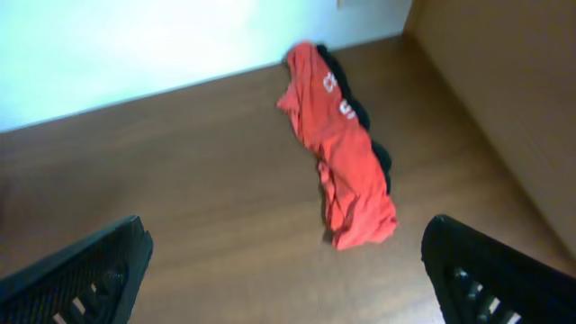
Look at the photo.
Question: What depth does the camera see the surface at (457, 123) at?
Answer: Roughly 69.8 centimetres from the viewpoint.

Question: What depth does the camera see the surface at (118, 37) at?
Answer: Roughly 63.6 centimetres from the viewpoint.

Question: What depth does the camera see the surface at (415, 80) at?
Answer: Roughly 77.0 centimetres from the viewpoint.

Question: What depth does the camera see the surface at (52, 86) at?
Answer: Roughly 69.4 centimetres from the viewpoint.

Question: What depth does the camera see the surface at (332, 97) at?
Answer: Roughly 70.0 centimetres from the viewpoint.

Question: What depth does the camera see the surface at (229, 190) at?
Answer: Roughly 64.4 centimetres from the viewpoint.

